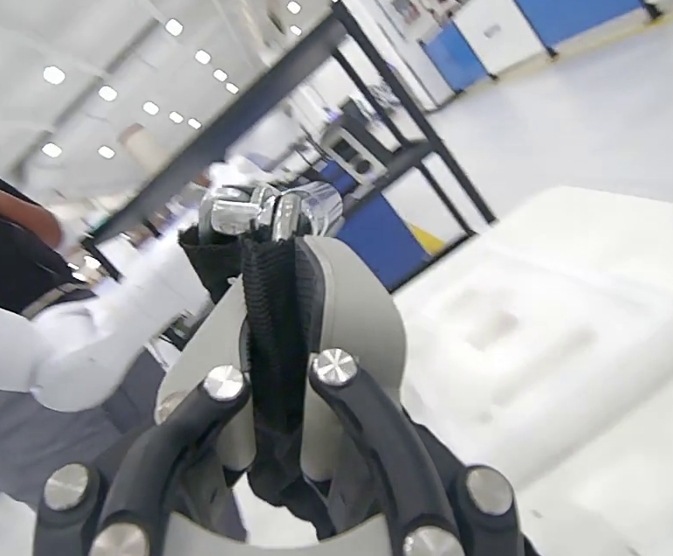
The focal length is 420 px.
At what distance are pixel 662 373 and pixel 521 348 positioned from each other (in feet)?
0.36

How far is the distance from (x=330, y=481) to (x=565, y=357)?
0.33 meters

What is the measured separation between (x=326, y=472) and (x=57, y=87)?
6.73 metres

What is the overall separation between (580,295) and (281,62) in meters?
0.72

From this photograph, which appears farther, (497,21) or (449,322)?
(497,21)

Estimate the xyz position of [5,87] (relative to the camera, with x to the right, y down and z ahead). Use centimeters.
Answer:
(-393.1, -225.7, 440.4)

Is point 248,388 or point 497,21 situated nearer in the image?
point 248,388

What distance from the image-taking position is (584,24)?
3.14 meters

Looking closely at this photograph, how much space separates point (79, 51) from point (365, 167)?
6361 mm

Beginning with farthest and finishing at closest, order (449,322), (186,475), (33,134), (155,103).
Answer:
(155,103) > (33,134) > (449,322) > (186,475)

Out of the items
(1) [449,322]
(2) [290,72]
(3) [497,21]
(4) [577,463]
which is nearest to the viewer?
(4) [577,463]

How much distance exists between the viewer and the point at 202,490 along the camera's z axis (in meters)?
0.08

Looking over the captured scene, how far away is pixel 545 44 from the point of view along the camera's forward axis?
11.637ft

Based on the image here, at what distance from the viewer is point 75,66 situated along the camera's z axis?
16.415ft

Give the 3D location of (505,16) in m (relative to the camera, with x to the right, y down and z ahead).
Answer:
(1.483, -2.312, 3.688)

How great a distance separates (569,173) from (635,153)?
282 mm

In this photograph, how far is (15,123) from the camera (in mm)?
4885

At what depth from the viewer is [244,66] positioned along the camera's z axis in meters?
6.18

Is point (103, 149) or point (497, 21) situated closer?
point (497, 21)

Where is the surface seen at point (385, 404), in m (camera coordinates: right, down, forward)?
(0.008, 0.023, 0.078)

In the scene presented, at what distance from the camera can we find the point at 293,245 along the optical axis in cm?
10.8

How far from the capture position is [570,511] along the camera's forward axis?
29.5cm

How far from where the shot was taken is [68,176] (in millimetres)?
5514
